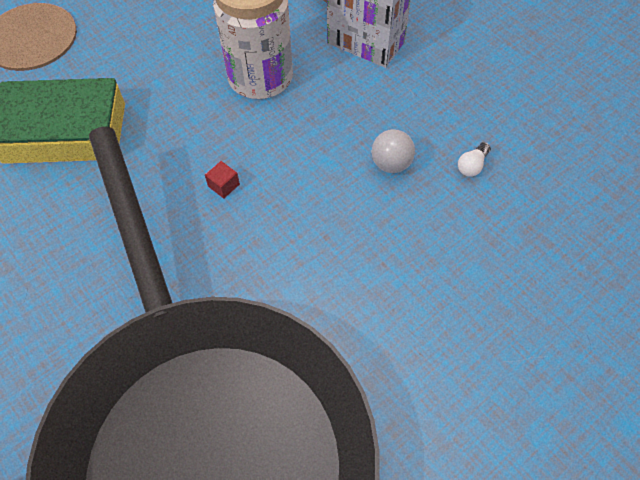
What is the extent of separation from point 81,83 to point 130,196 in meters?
0.165

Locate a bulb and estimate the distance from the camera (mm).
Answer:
[473,160], 588 mm

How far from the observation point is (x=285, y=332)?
19.62 inches

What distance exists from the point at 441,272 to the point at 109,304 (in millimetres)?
284

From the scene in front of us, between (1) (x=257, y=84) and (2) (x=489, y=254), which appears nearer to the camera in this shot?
(2) (x=489, y=254)

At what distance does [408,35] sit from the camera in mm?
697

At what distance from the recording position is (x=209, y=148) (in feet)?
2.053

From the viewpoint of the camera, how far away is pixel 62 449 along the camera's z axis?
1.517 feet

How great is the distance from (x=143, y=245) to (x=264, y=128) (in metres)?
0.189

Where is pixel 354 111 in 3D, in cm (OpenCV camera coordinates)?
(3.4, -12.9, 64.6)

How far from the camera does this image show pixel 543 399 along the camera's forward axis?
502mm

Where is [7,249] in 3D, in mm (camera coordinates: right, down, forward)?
(-277, 8, 574)

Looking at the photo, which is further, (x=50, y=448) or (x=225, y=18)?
(x=225, y=18)

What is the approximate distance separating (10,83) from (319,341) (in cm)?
39.8

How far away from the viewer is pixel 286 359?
0.510 meters

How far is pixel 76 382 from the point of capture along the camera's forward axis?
474 millimetres

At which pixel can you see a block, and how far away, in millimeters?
(222, 179), 582 millimeters

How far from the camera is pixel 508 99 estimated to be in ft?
2.138

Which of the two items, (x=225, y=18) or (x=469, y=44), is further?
(x=469, y=44)
